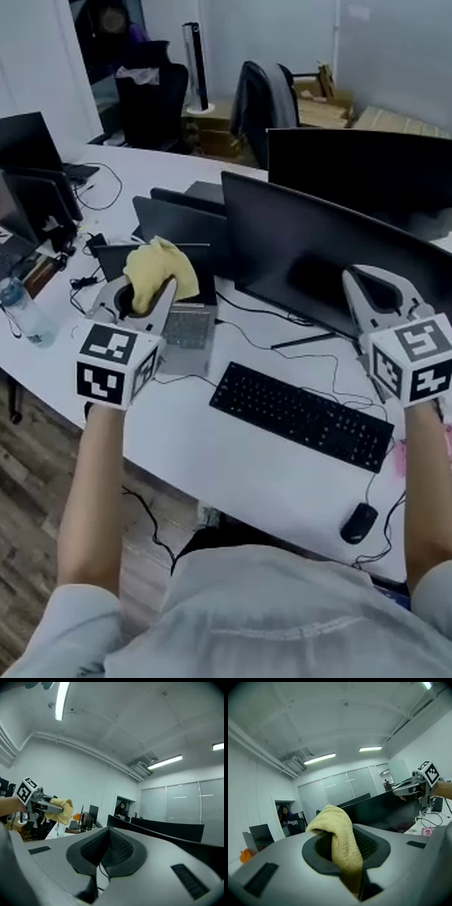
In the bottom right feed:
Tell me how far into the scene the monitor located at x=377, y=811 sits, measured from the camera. Approximately 13.8 in.
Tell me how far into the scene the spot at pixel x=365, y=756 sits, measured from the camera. Approximately 120.2 in.
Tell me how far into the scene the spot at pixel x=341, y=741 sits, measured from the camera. Approximately 96.6 in.
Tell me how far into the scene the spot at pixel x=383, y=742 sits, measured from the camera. Approximately 109.7 in.
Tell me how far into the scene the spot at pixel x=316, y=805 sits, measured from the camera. Approximately 108.3 in.
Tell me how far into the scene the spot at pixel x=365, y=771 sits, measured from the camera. Approximately 118.1 in.
